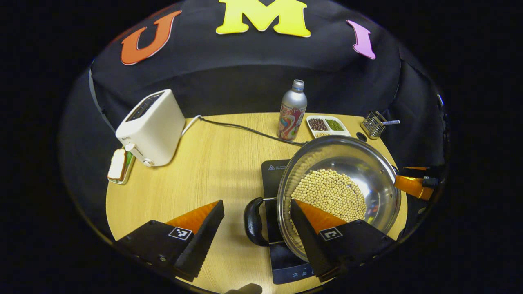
Not the length, the width: how wide is the bottle?
5.8 cm

Which object lies further away from the lens, the pot or the bottle?
the bottle

